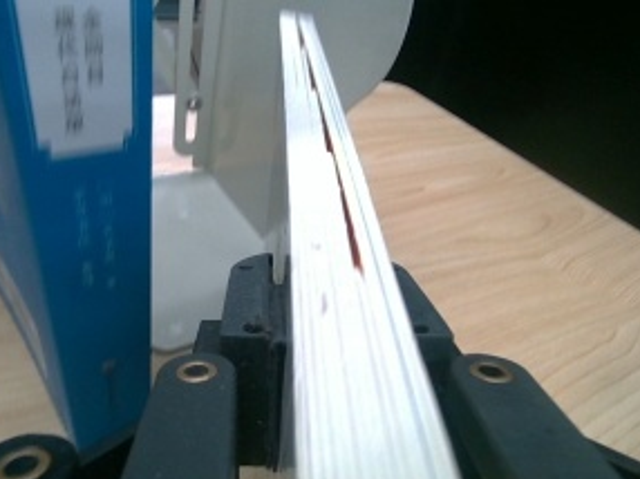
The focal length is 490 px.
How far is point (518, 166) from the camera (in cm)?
41.9
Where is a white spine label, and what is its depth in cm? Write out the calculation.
Pixel: (74, 30)
Edge pixels: (27, 79), (130, 79)
Size in the image = 130 - 27 = 103 px
Actual size ~ 1.8 cm
Distance from the camera = focal length * actual size / size in the image = 490 * 1.8 / 103 = 8.6 cm
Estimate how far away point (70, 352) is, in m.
0.135
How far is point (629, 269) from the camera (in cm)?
32.4
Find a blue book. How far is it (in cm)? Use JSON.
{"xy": [21, 72], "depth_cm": 8.4}
